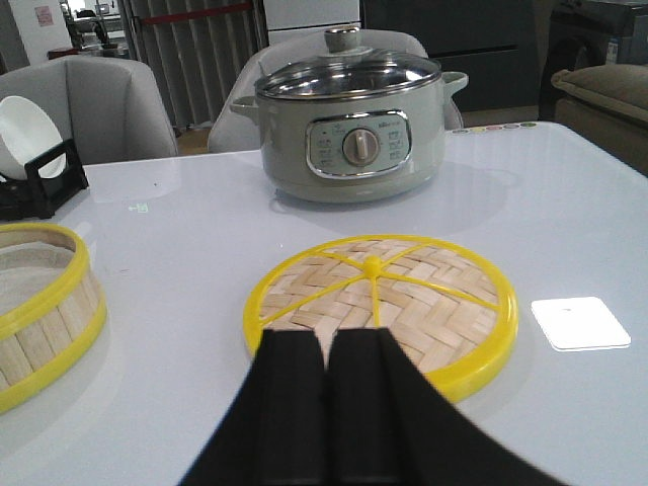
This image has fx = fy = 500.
flat woven lid (x, y)	(406,294)
depth at pixel (87,167) (mm)	884
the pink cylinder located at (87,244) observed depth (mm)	Can't see any pink cylinder.
